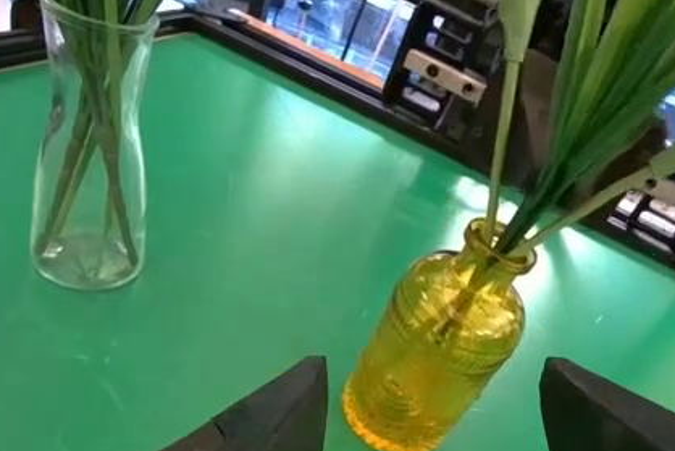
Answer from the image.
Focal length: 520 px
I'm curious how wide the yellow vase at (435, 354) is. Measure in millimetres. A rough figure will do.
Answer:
Approximately 56 millimetres
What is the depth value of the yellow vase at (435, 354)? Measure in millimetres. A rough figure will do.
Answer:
Approximately 224 millimetres
